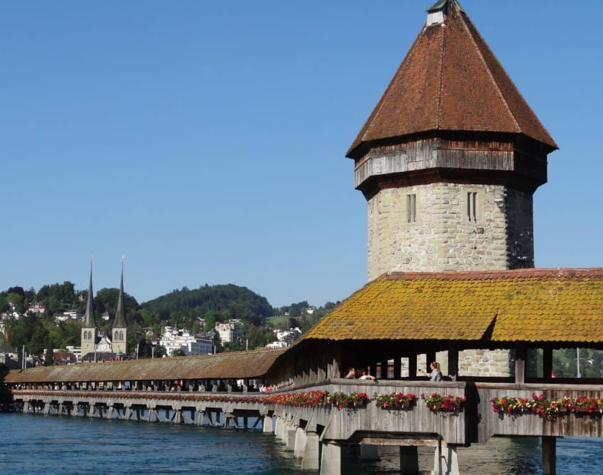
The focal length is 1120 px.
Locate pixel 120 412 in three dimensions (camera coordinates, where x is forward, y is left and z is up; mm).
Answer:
(74263, 12074, -11615)

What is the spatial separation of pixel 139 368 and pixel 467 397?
145ft

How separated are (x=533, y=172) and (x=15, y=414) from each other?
47258mm

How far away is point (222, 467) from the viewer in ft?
99.4

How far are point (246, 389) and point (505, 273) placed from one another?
32.6m

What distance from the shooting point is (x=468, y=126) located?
3646cm

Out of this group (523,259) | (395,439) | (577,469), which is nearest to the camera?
(395,439)

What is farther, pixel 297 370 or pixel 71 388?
pixel 71 388

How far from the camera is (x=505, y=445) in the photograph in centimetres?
3576

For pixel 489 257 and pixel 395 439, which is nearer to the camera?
pixel 395 439

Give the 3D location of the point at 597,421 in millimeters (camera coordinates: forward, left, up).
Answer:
(20167, -5334, -3320)

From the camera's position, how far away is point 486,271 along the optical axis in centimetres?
2296

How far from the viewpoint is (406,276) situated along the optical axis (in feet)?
77.2

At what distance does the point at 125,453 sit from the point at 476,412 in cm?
1793

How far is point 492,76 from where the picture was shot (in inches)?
1516

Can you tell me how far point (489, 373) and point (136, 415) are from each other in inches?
1299

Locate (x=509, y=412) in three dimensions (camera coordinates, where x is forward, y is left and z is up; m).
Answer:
(20.48, -3.82, -3.21)

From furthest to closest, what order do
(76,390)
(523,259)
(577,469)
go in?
(76,390)
(523,259)
(577,469)

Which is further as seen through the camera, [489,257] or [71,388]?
[71,388]

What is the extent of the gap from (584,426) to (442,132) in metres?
17.7

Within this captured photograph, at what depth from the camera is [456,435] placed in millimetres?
20315

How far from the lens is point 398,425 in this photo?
20844 millimetres

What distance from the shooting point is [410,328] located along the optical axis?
21097 millimetres
